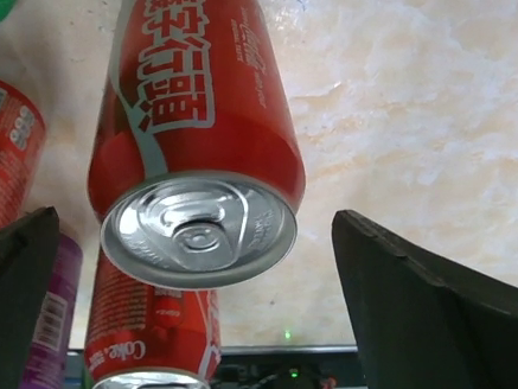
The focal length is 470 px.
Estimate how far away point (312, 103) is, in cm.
24.6
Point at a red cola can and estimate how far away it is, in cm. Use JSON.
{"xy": [198, 171], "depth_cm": 11.1}
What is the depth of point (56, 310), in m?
0.270
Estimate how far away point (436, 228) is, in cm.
33.0
